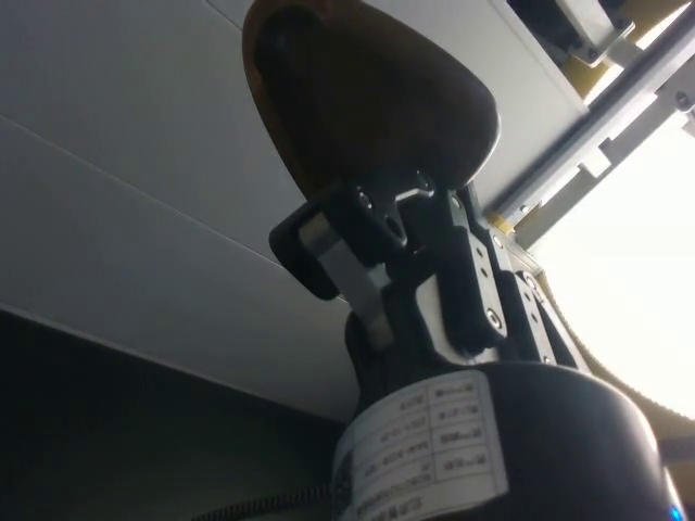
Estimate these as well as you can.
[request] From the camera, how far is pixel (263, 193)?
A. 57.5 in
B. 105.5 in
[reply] A.
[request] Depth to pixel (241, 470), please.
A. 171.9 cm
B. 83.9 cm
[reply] A.
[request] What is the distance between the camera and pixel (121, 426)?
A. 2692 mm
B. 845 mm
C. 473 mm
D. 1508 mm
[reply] D.
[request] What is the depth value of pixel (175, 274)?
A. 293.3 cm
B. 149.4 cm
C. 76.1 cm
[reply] B.
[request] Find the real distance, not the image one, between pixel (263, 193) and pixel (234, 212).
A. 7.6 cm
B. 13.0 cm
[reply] A.
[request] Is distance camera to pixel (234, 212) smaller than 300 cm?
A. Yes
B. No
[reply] A.
